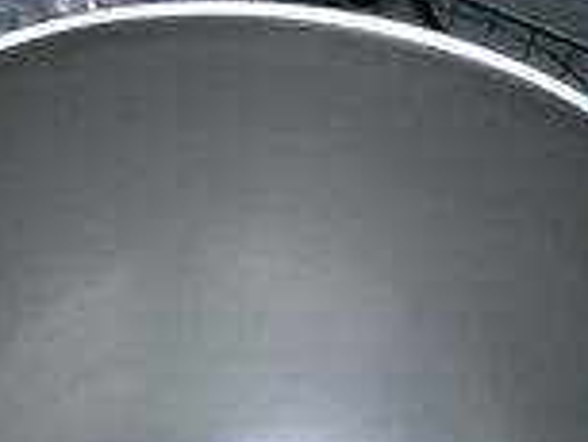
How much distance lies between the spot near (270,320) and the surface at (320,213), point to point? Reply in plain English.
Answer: I'd say 2.0 centimetres.
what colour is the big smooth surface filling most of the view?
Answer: It's grey.
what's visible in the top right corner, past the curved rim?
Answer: There are dark, thin lines in a grid or wire-like pattern.
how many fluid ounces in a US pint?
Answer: 16 fl oz
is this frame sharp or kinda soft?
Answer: It's soft and blurry, with little fine detail.
